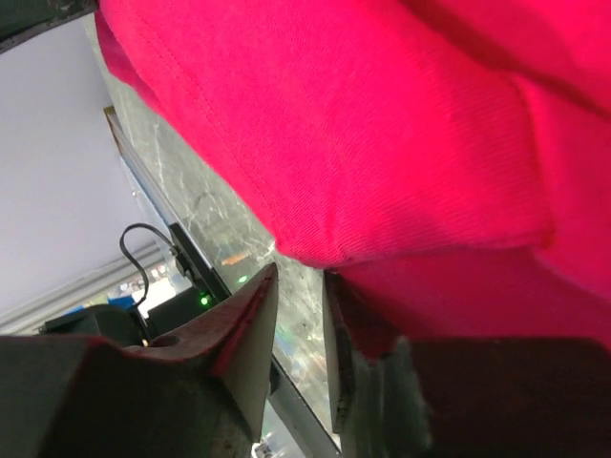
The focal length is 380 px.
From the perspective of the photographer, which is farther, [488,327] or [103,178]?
[103,178]

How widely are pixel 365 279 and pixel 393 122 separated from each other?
0.064 meters

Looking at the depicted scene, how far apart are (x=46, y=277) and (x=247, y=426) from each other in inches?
25.99

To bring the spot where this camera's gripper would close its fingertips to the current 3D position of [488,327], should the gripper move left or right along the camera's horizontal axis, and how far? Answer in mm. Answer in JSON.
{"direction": "right", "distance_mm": 45}

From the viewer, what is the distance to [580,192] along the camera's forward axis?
53 millimetres

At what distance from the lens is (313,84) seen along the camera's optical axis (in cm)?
7.7

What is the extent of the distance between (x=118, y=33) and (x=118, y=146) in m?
0.412

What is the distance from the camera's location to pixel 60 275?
619 millimetres

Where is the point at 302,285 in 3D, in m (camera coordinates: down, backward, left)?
(0.029, -0.184, 0.005)

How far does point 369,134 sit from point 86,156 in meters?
0.547

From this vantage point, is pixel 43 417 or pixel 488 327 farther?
pixel 488 327

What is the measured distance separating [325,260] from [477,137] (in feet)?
0.206

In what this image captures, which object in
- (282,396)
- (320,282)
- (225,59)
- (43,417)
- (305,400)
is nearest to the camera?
(43,417)

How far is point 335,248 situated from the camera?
9.9 centimetres

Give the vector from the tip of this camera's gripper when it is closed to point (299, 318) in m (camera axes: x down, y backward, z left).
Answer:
(0.033, -0.063, 0.002)

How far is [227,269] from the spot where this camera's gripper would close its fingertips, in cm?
17.5

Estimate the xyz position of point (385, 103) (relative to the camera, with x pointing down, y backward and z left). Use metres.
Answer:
(-0.021, -0.064, -0.012)

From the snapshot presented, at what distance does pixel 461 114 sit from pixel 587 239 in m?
0.026

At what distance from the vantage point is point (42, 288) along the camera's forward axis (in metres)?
0.613

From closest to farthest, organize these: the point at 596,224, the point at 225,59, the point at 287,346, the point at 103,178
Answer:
the point at 596,224
the point at 225,59
the point at 287,346
the point at 103,178

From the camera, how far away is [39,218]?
1.719 ft

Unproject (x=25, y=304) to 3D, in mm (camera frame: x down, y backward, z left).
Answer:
(129, -614, 476)

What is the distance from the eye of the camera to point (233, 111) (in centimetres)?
11.5

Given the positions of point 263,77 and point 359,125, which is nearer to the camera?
point 359,125

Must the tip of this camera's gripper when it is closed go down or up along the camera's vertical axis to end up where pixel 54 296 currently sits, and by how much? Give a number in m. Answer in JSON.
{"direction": "down", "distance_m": 0.099}

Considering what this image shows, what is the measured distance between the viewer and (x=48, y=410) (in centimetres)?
3.0

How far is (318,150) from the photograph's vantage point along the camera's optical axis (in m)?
0.089
